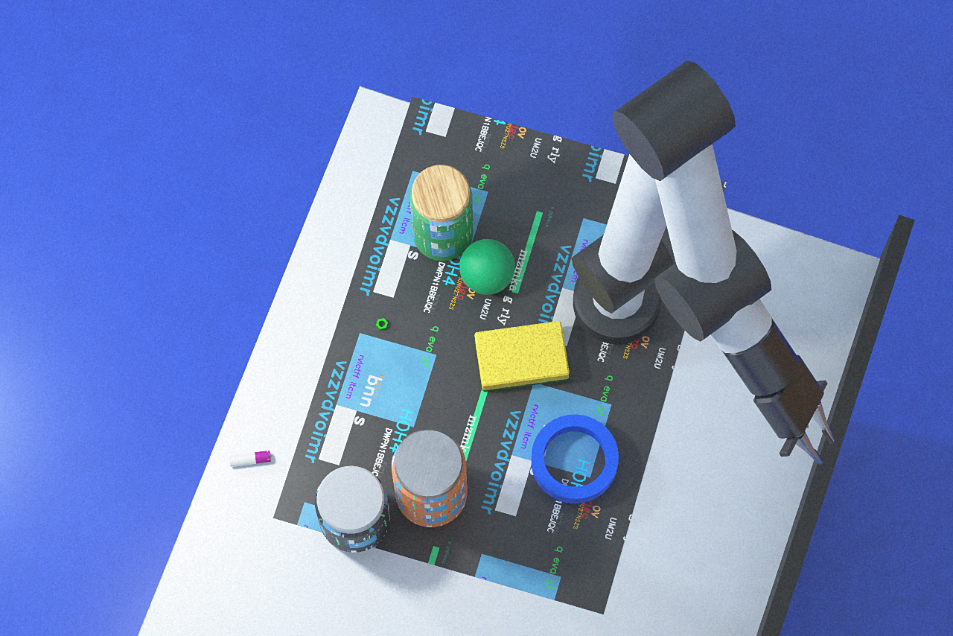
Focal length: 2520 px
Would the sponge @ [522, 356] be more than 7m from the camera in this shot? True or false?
False.
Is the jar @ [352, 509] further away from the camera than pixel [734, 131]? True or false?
False.
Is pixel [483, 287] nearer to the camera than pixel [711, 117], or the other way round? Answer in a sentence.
The closer one is pixel [711, 117].
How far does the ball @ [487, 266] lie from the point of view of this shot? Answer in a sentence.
It's about 3.09m away.
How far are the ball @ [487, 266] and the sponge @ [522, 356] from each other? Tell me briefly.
approx 0.12m
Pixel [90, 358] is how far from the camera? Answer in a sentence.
Its depth is about 3.91m.
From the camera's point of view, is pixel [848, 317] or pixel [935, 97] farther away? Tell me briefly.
Pixel [935, 97], by depth.
